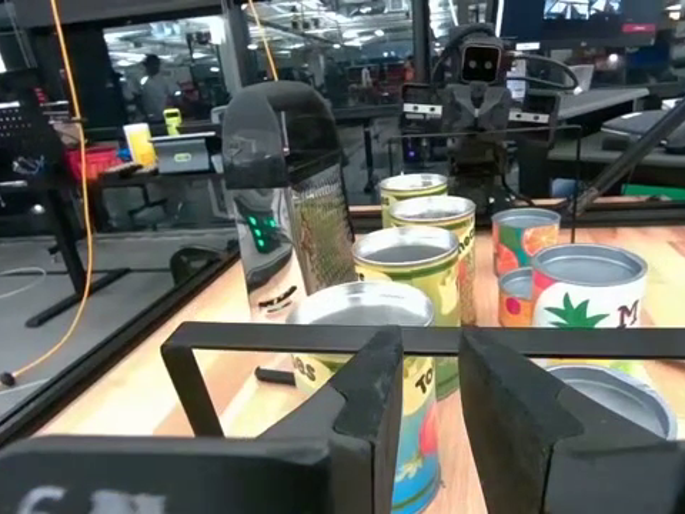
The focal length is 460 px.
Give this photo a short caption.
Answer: Robot gripper above a table of cans
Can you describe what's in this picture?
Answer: A black gripper reaches over a wooden table holding fruit and vegetable cans and a metal grater, with robotic equipment and a glass-walled workspace in the background.
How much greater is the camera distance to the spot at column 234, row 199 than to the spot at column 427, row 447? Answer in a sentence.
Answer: How much farther the spot at column 234, row 199 is than the spot at column 427, row 447 from the camera: 13.5 cm.
